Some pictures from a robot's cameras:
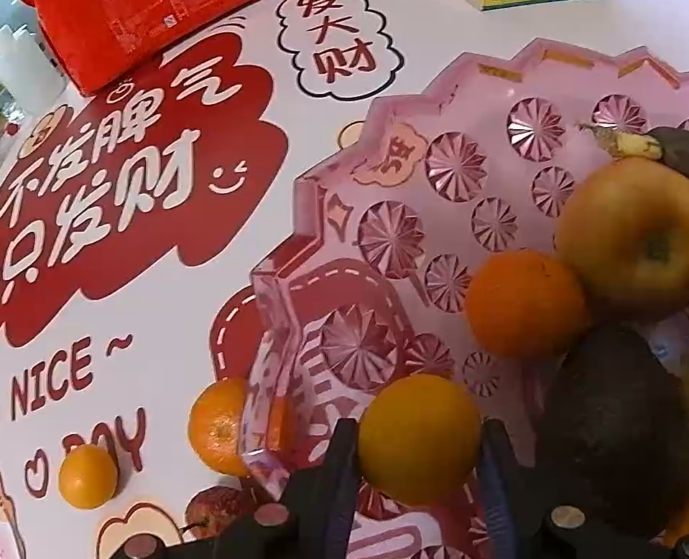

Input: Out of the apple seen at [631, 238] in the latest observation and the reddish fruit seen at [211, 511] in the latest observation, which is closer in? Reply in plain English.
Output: The apple, it seems.
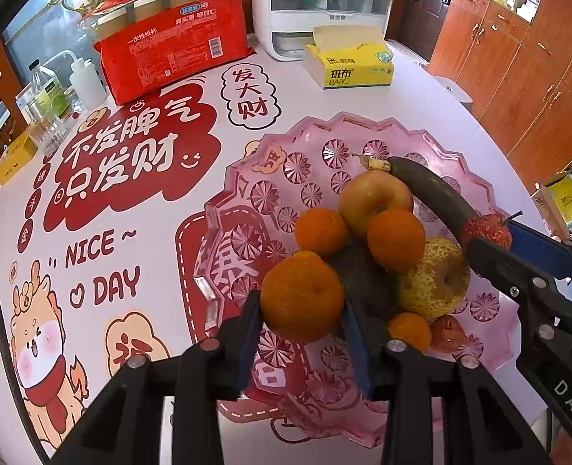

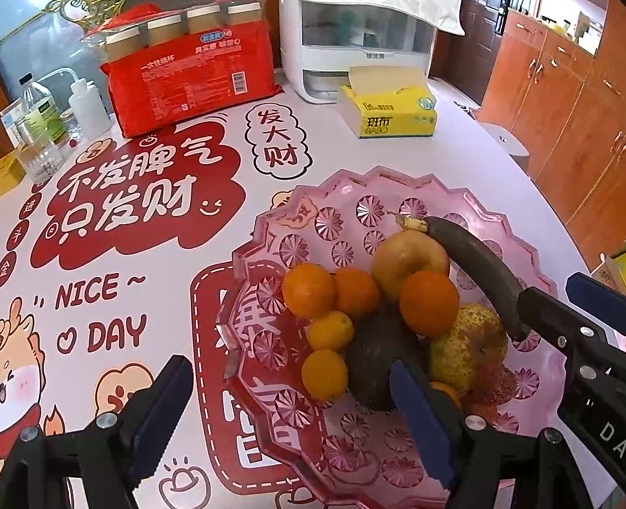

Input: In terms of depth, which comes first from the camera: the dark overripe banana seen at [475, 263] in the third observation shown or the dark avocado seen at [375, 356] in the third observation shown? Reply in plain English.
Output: That would be the dark avocado.
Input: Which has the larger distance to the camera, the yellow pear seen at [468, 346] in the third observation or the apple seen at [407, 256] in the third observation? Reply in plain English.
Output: Farther: the apple
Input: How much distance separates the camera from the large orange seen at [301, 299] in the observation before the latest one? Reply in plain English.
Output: The camera is 9.5 centimeters from the large orange seen at [301, 299] in the observation before the latest one.
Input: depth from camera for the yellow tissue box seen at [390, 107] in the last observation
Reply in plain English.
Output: About 38.6 centimeters.
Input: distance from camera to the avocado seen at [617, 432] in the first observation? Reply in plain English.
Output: Its depth is about 10.4 centimeters.
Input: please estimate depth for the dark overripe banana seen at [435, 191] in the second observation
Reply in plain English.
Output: Depth: 19.0 centimeters.
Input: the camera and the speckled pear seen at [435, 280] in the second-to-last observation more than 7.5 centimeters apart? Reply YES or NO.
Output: YES
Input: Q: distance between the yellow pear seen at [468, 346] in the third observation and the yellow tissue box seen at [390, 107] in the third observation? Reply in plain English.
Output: Just about 34.3 centimeters.
